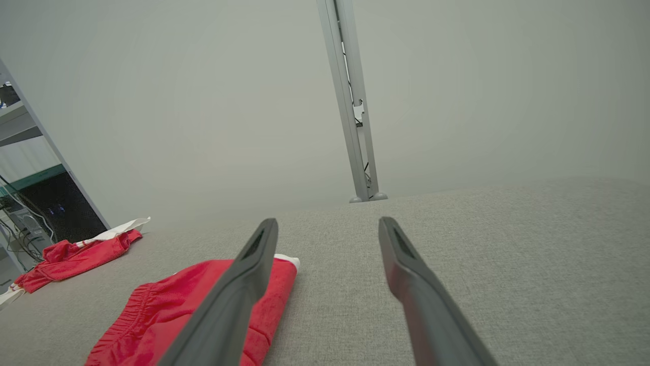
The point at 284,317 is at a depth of 9 in.
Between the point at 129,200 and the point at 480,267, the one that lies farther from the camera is the point at 129,200.
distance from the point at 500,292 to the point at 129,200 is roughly 43 in
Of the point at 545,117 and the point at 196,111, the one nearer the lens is the point at 545,117.
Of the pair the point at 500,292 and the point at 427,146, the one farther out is the point at 427,146.
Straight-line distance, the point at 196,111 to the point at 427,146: 25 in.
